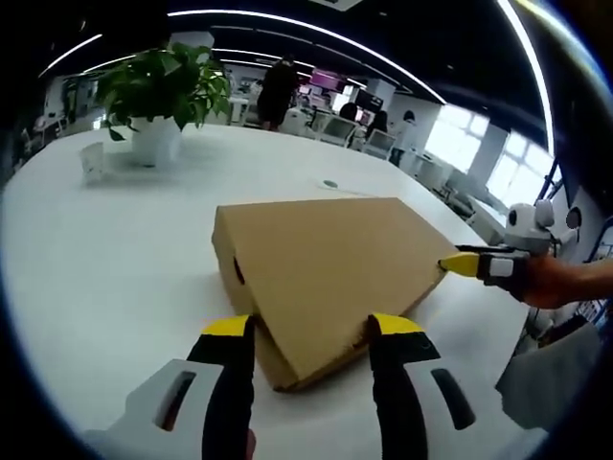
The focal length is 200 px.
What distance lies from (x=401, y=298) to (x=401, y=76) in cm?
655.0

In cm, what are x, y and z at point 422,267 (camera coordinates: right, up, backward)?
(11.1, -4.0, -18.3)

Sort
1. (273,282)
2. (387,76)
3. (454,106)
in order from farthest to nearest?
(387,76), (454,106), (273,282)

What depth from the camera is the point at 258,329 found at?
111 millimetres

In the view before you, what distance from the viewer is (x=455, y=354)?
201mm

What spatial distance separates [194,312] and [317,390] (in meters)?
0.144

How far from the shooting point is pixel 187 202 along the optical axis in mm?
305

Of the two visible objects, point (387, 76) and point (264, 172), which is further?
point (387, 76)

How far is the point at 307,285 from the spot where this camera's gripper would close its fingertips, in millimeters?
14

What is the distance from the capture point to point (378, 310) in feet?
0.414

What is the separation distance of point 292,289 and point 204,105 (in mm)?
469

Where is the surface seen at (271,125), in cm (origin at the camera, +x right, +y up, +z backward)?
(-60.6, 146.4, -257.8)

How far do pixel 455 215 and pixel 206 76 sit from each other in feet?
3.553

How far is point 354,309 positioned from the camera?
0.404 feet

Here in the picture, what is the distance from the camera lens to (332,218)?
0.197 m

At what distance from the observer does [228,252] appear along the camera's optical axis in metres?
0.144

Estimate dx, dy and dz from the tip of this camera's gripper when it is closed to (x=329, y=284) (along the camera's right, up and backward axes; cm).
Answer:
(1.3, 1.3, -0.9)

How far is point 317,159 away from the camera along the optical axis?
2.373ft

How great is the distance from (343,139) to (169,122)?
2.585 m

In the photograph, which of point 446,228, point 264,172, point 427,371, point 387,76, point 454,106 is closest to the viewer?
point 427,371

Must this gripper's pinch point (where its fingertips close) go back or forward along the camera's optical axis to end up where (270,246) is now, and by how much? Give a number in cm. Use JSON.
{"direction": "forward", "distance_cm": 1.9}

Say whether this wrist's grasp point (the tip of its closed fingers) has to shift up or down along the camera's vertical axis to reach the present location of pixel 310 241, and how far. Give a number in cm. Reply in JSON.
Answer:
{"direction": "up", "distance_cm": 3.9}

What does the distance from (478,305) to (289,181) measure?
0.530 metres

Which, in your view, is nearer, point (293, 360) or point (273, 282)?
point (293, 360)

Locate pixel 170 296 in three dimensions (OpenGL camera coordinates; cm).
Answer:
(-15.7, -7.5, -17.2)

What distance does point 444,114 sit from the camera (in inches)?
171.52

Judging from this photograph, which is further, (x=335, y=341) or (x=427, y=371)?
(x=335, y=341)
